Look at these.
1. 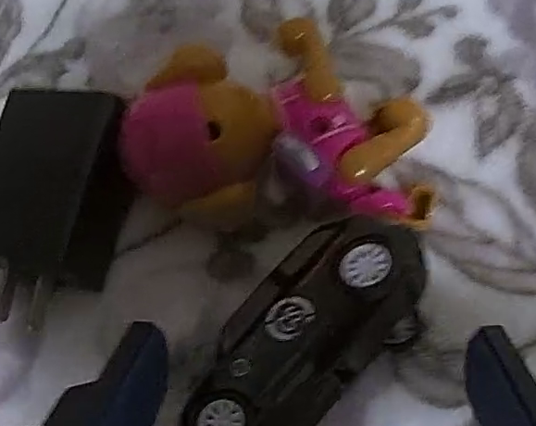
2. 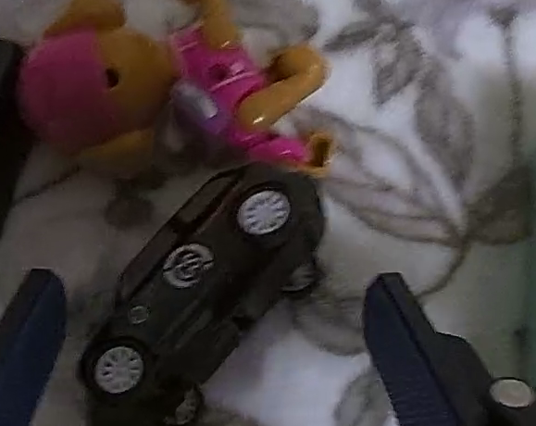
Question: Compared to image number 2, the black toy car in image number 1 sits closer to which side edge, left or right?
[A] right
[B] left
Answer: [A]

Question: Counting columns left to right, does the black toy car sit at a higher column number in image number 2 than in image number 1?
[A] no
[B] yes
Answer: [A]

